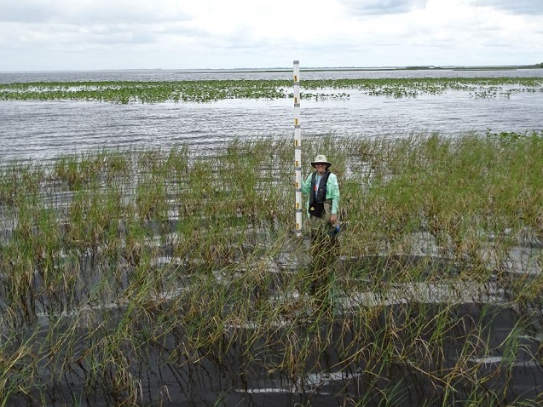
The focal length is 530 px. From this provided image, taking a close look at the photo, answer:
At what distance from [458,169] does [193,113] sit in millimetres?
26993

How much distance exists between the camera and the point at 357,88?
2725 inches

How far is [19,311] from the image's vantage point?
22.0 ft

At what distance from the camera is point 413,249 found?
8.62 m

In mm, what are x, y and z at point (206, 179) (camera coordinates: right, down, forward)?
(-1637, -614, 13286)

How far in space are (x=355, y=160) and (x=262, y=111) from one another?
77.5 ft

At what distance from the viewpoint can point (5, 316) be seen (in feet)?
21.5

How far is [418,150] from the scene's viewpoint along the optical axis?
659 inches

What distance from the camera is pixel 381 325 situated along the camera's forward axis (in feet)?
20.7

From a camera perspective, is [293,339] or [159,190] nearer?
[293,339]

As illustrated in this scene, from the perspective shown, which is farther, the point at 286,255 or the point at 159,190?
the point at 159,190

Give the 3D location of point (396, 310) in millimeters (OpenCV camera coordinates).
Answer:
(1575, 1345, 6630)

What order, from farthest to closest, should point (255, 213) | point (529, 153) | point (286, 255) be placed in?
point (529, 153), point (255, 213), point (286, 255)

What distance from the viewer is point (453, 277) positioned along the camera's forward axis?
740cm

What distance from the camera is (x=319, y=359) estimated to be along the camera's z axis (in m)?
5.69

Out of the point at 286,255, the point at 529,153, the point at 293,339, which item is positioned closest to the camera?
the point at 293,339

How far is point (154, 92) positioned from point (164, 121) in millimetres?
26446

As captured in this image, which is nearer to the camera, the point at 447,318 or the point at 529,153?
the point at 447,318

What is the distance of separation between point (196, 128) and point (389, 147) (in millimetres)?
13419

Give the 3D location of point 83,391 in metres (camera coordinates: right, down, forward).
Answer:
(-1.85, 1.86, 5.19)

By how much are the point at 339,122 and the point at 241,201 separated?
72.4 feet

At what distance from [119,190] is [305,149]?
6398 millimetres

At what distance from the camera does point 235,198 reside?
438 inches
